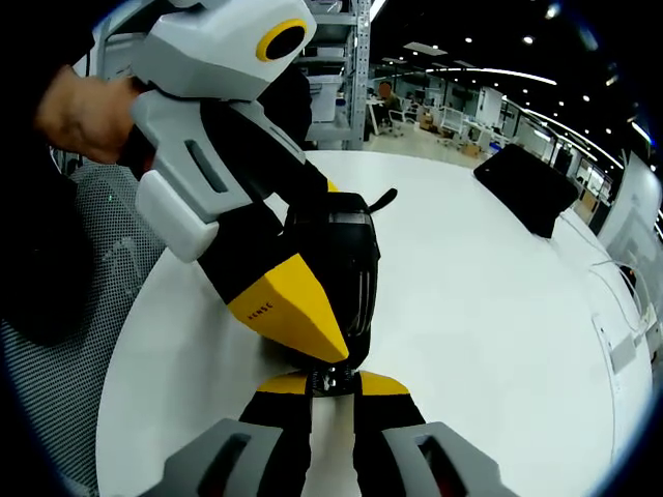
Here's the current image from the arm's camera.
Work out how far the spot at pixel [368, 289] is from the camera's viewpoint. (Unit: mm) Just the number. 91
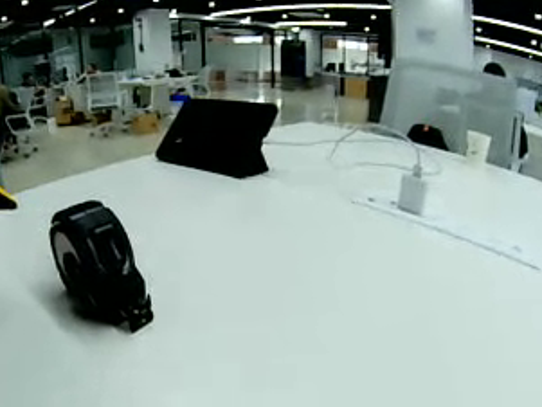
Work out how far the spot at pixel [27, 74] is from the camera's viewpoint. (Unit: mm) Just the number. 4602
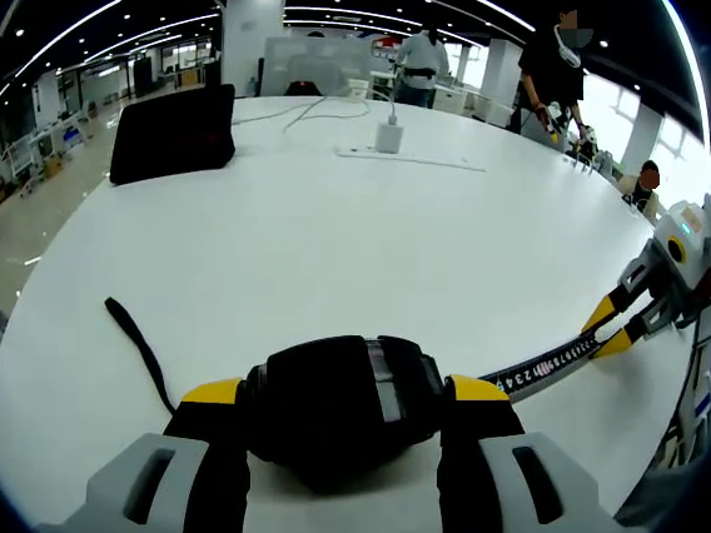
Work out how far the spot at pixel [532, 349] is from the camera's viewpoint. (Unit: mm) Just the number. 190
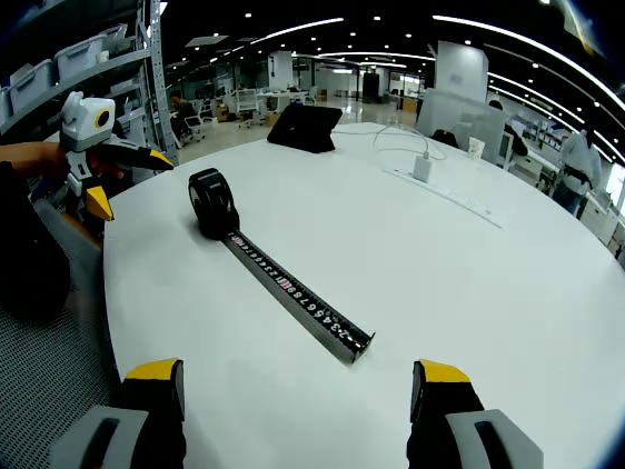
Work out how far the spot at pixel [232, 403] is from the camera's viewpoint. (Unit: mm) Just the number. 141
